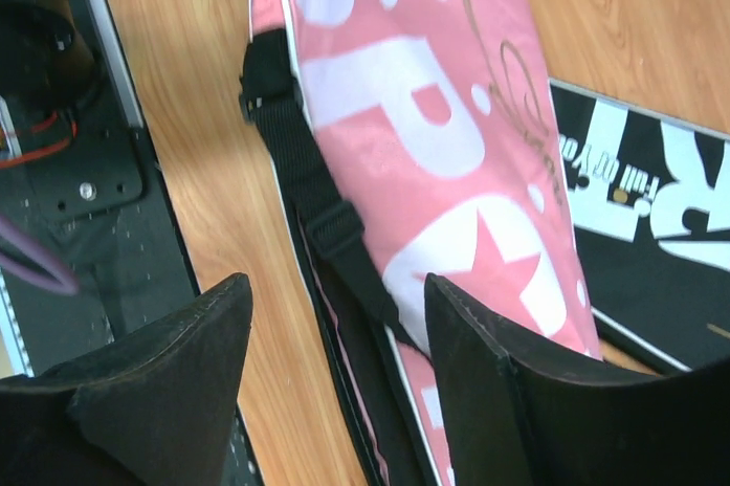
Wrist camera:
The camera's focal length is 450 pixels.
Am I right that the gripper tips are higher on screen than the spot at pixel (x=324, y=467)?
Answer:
yes
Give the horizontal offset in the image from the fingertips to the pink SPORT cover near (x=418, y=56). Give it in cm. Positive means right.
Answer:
4.4
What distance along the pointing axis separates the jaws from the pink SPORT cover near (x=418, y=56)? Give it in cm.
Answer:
12.8
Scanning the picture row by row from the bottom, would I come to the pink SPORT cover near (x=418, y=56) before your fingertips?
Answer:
no
